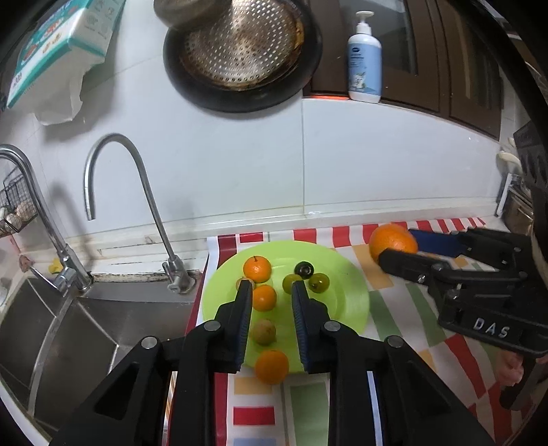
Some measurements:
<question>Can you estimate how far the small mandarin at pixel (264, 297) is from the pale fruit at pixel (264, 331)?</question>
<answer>About 47 millimeters.</answer>
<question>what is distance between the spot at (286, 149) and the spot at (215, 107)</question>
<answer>About 127 millimeters.</answer>
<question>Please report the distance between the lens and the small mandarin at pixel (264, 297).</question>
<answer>About 248 millimeters.</answer>
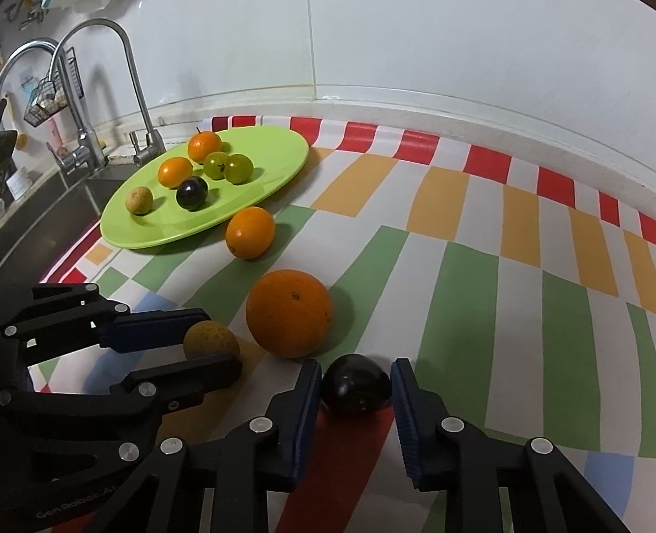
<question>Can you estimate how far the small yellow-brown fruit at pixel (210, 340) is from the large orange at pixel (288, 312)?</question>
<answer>About 40 millimeters.</answer>
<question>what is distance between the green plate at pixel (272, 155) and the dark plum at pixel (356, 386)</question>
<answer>About 248 millimeters.</answer>
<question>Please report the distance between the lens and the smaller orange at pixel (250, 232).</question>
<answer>About 180 millimeters.</answer>
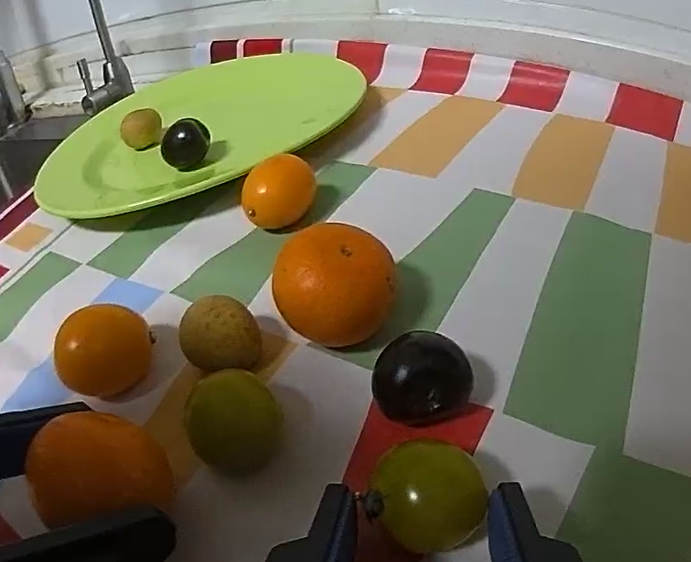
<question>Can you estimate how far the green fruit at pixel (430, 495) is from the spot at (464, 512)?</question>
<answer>About 9 millimeters.</answer>
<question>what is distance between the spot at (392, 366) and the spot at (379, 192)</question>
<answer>About 122 millimeters.</answer>
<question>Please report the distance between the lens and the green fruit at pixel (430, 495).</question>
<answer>About 107 millimeters.</answer>
